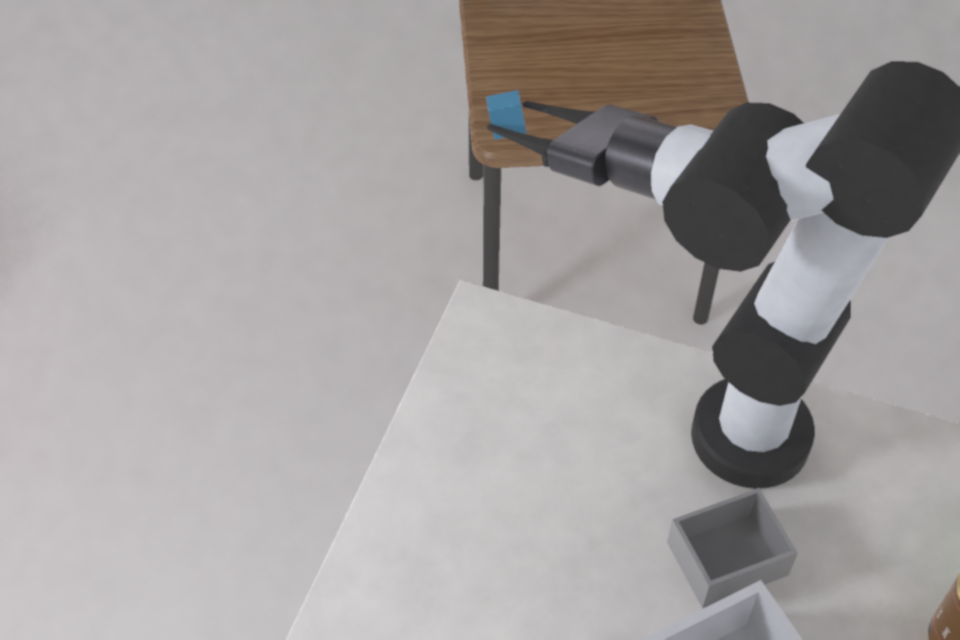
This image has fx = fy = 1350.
I need to know which is nearer the camera, the surface at (851, 114) or the tray near (731, 546).
surface at (851, 114)
I need to know which is nearer the camera, the surface at (520, 43) or the block near (506, 112).
block near (506, 112)
I need to know which is nearer the camera, the surface at (822, 103) or the surface at (115, 466).
surface at (115, 466)
Depth of the surface at (371, 107) from the viewer (centimetres)? Number only.
277
Where along the depth axis is the surface at (434, 48), counting from the camera (centimetres)? Number only.
288
In this picture, how far from the camera is the surface at (750, 46) (centimetres)? Number only.
288
